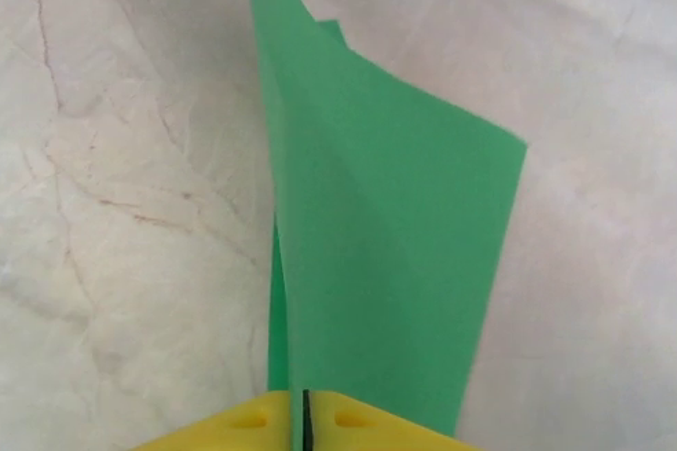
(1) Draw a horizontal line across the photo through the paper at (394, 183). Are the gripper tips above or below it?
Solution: Below
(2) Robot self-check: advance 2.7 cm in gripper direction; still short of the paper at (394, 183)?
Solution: Yes
